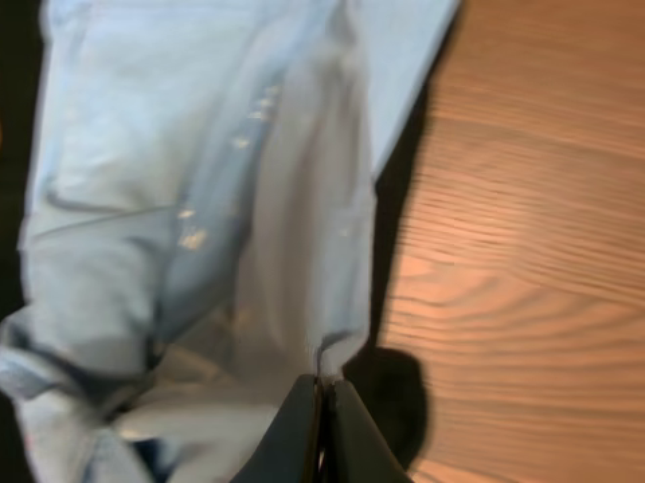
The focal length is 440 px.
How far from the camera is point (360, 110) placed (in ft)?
0.788

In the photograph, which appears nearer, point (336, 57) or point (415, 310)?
point (336, 57)

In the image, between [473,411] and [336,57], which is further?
[473,411]

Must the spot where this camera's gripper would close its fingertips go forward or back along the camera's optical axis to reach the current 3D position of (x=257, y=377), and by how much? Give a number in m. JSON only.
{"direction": "forward", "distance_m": 0.139}

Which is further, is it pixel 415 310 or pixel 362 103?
pixel 415 310

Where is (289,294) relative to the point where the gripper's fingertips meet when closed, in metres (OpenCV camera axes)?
(-0.017, -0.006, 0.134)

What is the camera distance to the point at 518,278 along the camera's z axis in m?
0.267

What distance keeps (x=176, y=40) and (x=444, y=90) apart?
0.158m

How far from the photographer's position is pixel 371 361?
0.852 ft

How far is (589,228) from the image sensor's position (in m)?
0.264

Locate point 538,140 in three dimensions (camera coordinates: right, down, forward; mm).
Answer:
(131, -62, 264)

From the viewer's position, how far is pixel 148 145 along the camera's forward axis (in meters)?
0.240

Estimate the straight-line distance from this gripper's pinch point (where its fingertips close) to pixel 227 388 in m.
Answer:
0.157

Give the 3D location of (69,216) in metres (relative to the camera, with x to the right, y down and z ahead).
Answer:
(-0.136, -0.013, 0.234)

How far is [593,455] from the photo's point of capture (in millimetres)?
269

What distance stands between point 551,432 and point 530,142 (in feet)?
0.594

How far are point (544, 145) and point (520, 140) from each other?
0.050ft

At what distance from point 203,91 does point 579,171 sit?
228 mm

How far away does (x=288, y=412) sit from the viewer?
2.92 inches

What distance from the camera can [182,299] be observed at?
0.246 metres

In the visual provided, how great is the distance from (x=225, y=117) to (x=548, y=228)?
0.668 feet

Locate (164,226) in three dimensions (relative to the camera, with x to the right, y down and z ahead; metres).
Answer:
(-0.087, -0.008, 0.242)

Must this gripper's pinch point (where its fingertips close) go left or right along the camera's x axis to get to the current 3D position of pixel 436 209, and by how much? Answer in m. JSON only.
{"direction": "right", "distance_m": 0.070}

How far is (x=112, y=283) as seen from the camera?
0.235m

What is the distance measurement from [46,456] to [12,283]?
3.74 inches
